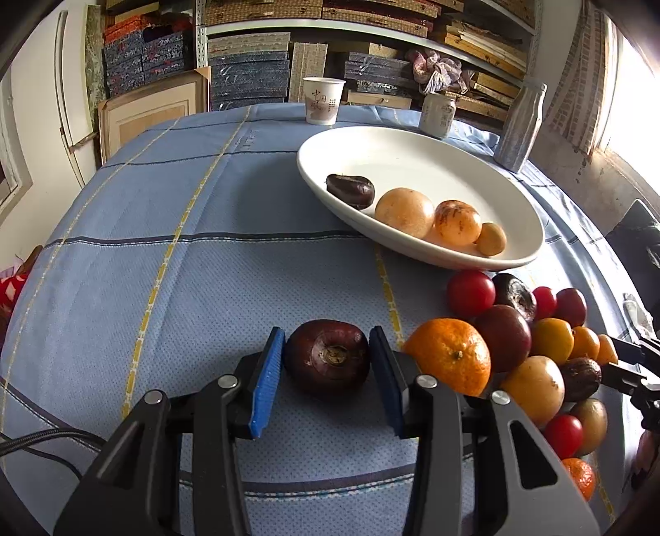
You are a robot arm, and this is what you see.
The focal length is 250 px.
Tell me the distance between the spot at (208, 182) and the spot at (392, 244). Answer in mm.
About 202 mm.
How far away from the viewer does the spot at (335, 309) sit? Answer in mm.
It's about 151 mm away.
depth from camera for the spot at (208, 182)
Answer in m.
Somewhere near 0.237 m.
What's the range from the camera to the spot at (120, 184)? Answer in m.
Somewhere near 0.225 m.
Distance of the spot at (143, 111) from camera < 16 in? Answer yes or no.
No
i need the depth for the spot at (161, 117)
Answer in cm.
Its depth is about 83.4 cm.
